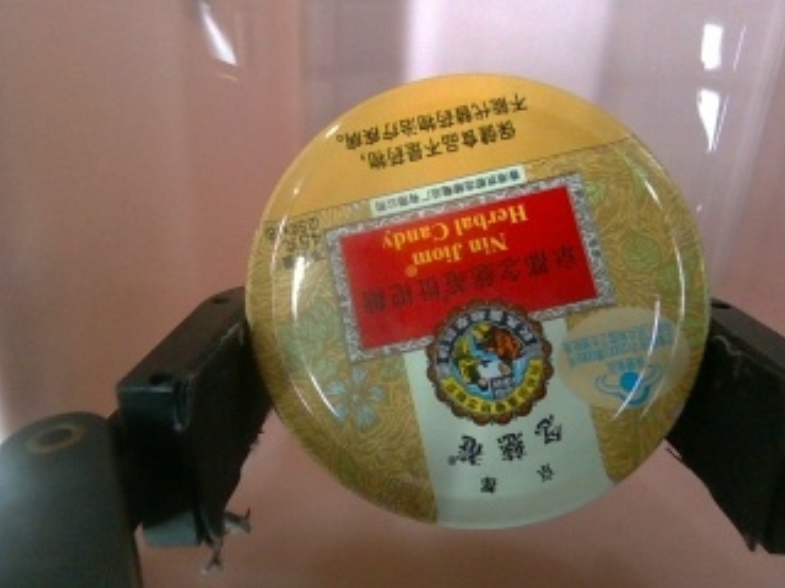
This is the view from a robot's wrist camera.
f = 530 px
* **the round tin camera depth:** 3.1 inches.
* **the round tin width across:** 2.7 inches.
